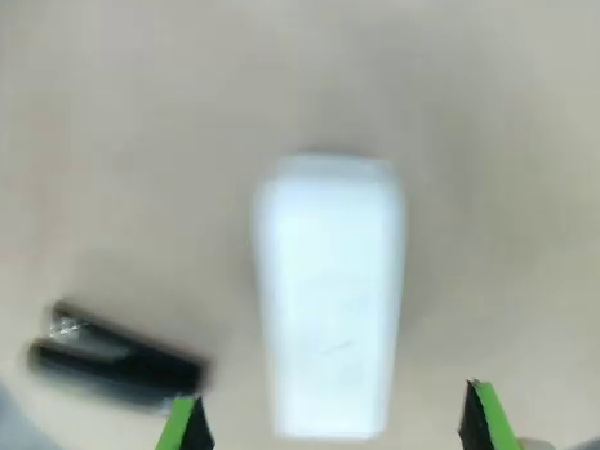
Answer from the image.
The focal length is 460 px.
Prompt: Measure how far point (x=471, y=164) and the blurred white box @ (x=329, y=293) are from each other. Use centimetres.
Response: 10.3 cm

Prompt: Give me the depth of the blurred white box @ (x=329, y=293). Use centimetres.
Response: 17.8 cm

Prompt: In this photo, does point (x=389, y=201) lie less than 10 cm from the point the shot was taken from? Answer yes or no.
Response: no

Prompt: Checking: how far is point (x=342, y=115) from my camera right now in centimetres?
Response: 22.2 cm

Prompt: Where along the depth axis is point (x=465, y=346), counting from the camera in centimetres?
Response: 25.9 cm

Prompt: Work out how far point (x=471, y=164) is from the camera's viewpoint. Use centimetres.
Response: 22.1 cm

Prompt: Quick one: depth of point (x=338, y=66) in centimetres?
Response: 21.4 cm

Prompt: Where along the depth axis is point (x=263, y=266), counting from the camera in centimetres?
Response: 26.0 cm

